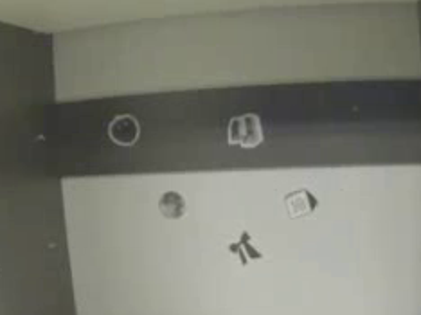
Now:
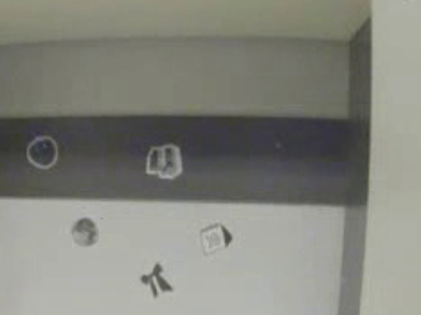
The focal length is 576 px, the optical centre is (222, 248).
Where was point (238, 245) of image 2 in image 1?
[323, 208]
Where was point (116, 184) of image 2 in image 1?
[199, 156]
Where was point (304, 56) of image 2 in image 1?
[375, 20]
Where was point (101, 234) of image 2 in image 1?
[188, 206]
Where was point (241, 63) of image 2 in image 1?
[312, 31]
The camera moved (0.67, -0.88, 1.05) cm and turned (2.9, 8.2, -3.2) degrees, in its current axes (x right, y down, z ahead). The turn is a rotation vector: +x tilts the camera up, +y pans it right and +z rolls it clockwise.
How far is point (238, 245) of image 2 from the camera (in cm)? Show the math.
In image 1: (323, 208)
Lens distortion: too large to triangulate
Estimated depth ≈ 73.1 cm
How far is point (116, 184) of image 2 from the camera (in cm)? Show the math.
In image 1: (199, 156)
Lens distortion: too large to triangulate
Estimated depth ≈ 72.6 cm
